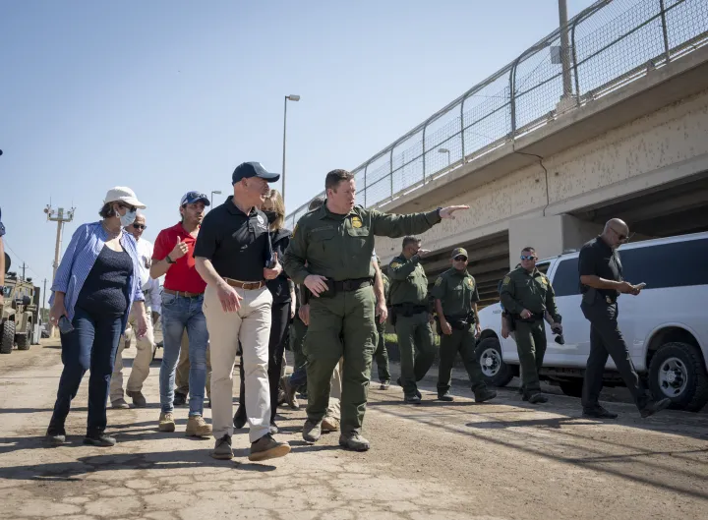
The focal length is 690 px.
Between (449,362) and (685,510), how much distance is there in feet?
16.0

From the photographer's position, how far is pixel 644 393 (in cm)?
632

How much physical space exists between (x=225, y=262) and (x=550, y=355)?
6677 mm

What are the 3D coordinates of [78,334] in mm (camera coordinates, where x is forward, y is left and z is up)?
(4402, 1771, -480)

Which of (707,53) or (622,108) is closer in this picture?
(707,53)

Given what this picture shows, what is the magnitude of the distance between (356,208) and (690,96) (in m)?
8.75

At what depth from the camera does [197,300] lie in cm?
536

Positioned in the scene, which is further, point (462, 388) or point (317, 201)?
point (462, 388)

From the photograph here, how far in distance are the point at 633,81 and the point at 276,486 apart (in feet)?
33.4

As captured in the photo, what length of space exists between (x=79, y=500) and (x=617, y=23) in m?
11.3

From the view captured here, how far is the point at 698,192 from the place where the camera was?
13438 mm

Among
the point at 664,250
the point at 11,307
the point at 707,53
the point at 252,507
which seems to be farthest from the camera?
the point at 11,307

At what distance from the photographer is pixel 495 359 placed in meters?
11.0

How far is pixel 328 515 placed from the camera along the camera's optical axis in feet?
9.50

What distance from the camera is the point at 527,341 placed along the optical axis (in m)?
7.99

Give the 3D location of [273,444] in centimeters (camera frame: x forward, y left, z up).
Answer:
(384, 45, -104)

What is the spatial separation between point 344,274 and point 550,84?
9759mm

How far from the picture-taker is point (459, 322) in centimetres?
804

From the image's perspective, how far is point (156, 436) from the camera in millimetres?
4832

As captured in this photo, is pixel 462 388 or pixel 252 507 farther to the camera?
pixel 462 388

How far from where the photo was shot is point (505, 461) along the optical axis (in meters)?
4.23

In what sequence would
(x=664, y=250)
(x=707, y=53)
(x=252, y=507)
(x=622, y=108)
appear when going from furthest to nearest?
(x=622, y=108) > (x=707, y=53) > (x=664, y=250) > (x=252, y=507)

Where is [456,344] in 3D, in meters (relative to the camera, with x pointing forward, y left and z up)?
(8.05, -1.21, -0.99)
